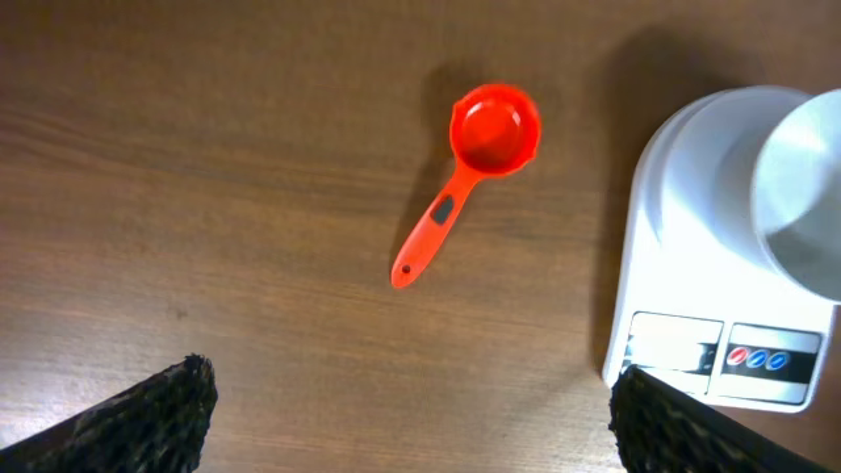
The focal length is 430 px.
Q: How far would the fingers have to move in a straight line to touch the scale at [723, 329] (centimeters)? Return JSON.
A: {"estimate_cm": 29.6}
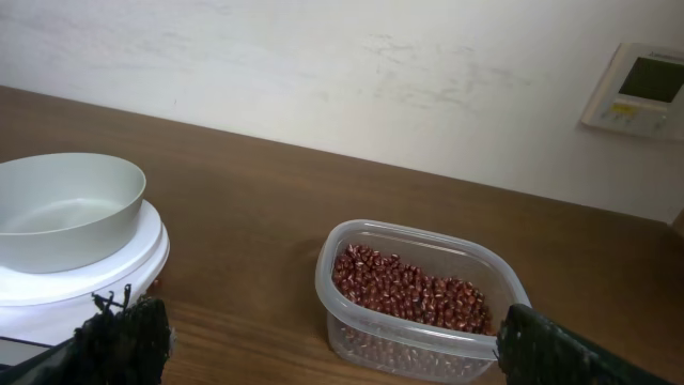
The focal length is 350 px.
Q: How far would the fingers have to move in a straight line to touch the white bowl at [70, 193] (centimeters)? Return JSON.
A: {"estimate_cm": 33.0}
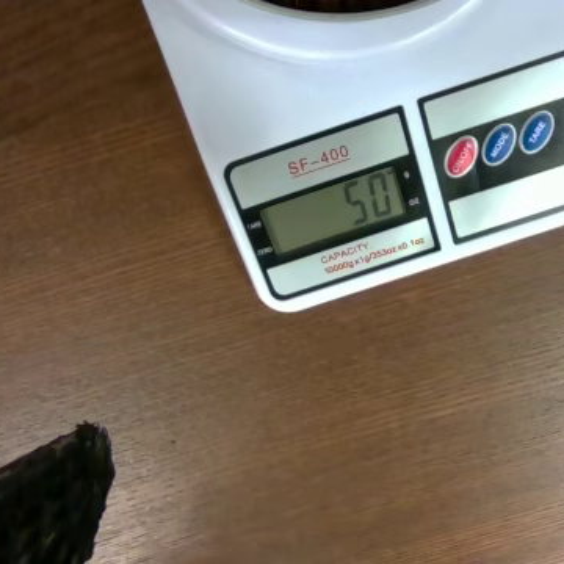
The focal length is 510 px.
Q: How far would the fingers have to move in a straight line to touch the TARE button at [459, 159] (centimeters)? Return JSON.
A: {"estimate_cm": 12.7}
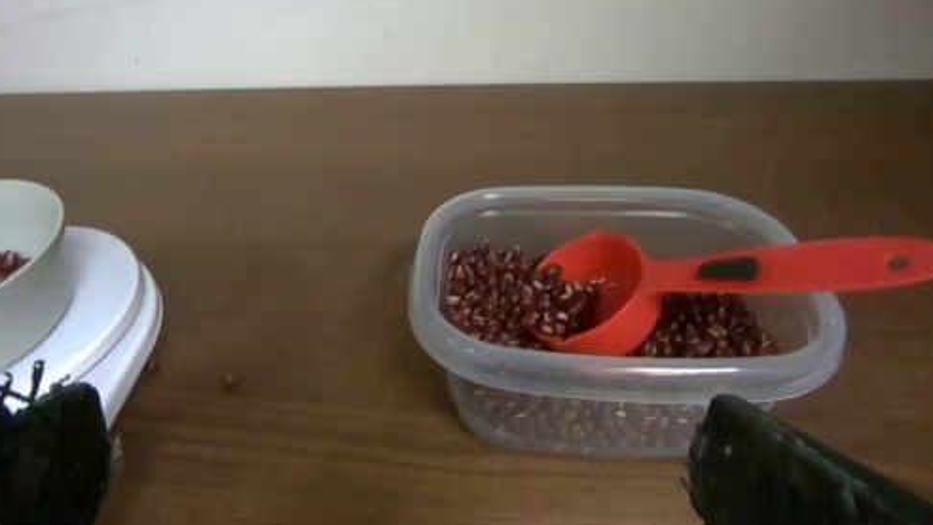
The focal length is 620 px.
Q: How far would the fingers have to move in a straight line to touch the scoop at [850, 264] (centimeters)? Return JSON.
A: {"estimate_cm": 17.2}
